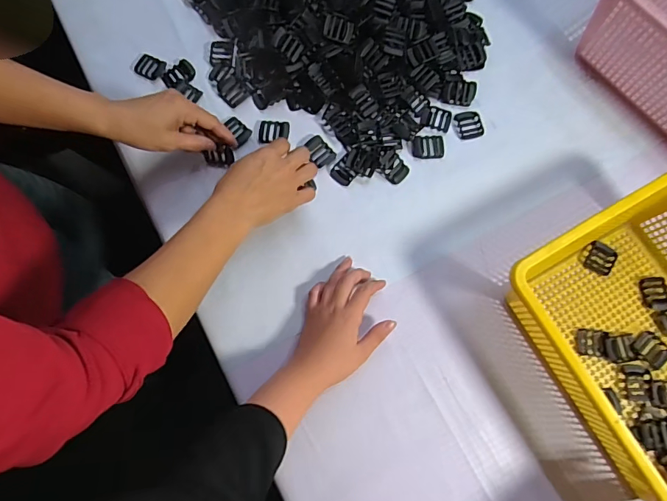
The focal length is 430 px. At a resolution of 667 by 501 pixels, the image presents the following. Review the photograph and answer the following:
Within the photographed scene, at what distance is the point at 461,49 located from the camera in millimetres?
533

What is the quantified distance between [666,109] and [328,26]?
0.400 metres

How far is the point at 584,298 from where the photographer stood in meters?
0.484

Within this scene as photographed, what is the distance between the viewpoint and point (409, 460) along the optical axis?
17.76 inches

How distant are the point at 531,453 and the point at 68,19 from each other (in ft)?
2.527

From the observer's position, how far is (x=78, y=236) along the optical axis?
1.853ft

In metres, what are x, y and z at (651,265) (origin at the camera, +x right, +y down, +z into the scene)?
(0.359, 0.017, 0.484)

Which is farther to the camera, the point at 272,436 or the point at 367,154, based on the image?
the point at 367,154

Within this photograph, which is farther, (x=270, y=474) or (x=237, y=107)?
(x=237, y=107)

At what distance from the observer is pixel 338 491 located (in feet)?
1.453

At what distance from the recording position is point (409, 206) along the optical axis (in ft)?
1.693

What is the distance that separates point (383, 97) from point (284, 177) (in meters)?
0.187

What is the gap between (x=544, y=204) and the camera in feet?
1.697

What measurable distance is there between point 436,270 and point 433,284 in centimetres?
1.6

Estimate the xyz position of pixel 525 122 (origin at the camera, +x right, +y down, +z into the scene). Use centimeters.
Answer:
(24.0, -16.0, 53.7)

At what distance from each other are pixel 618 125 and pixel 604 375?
0.968 feet

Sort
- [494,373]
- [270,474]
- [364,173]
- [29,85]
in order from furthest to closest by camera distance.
[364,173] > [494,373] > [29,85] > [270,474]

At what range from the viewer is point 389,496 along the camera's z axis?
0.443 meters

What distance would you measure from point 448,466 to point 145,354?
1.078 feet

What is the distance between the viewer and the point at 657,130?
506 millimetres

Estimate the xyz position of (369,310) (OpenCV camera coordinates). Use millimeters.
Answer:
(42, 69, 491)

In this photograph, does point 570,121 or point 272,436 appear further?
point 570,121

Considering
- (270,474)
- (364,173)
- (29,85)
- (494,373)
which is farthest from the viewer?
(364,173)
